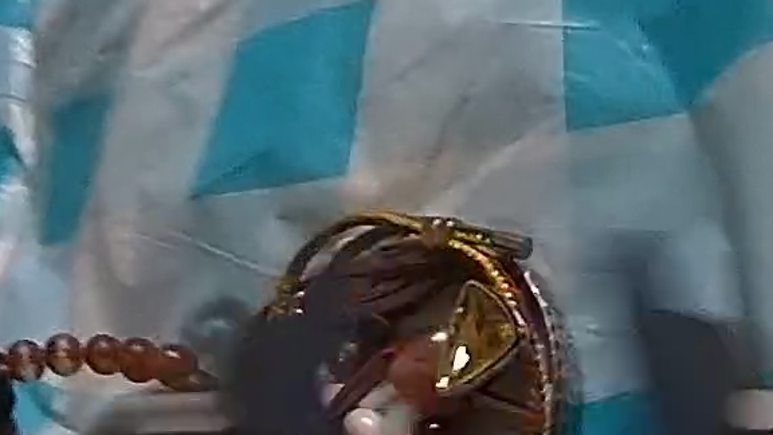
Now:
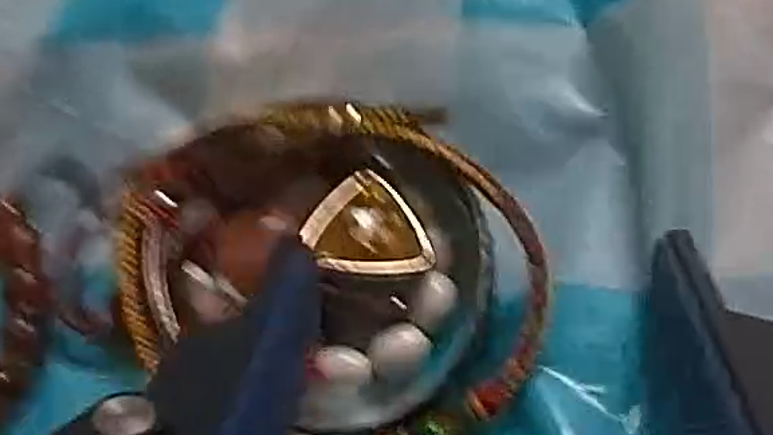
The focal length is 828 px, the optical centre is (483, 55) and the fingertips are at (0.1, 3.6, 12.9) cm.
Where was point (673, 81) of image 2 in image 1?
[768, 155]
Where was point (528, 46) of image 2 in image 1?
[636, 142]
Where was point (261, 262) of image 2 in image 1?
[391, 381]
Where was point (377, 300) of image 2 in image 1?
[502, 412]
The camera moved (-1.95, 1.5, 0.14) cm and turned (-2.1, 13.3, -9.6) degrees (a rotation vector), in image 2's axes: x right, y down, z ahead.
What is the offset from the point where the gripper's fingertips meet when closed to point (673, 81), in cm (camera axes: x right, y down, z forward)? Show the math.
In image 1: (768, 155)
Lens distortion: small
Without the rotation = (768, 155) rotated by (2.1, -13.3, 9.6) degrees = (549, 148)
Disparity in x = 549 - 673 = -124 px
Pixels from centre = 549 - 483 = 66 px
Depth = (focal length * move right - pixels from centre * move ahead) / disparity = (828 * (-1.95) - 66 * 0.14) / (-124) = (-1614.6 - 9.24) / (-124) = -1623.84 / (-124) = 13.1 cm
Right of the camera = (x - centre x) * depth / focal length = (673 - 483) * 13.1 / 828 = 3.0 cm
Down from the camera = (y - centre y) * depth / focal length = (81 - 55) * 13.1 / 828 = 0.4 cm
From the fingertips = (right, down, depth) - fingertips = (3.0, 0.4, 13.1) - (0.1, 3.6, 12.9) = (2.9, -3.2, 0.2) cm
Would the fingertips close on that exact spot? no
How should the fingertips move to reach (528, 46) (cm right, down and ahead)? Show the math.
In image 1: (636, 142)
Lens distortion: small
Without the rotation = (636, 142) rotated by (2.1, -13.3, 9.6) degrees = (429, 118)
Disparity in x = 429 - 528 = -99 px
Pixels from centre = 429 - 483 = -54 px
Depth = (focal length * move right - pixels from centre * move ahead) / disparity = (828 * (-1.95) - (-54) * 0.14) / (-99) = (-1614.6 - (-7.56)) / (-99) = -1607.04 / (-99) = 16.2 cm
Right of the camera = (x - centre x) * depth / focal length = (528 - 483) * 16.2 / 828 = 0.9 cm
Down from the camera = (y - centre y) * depth / focal length = (46 - 55) * 16.2 / 828 = -0.2 cm
From the fingertips = (right, down, depth) - fingertips = (0.9, -0.2, 16.2) - (0.1, 3.6, 12.9) = (0.8, -3.8, 3.3) cm
Would the fingertips close on that exact spot? no
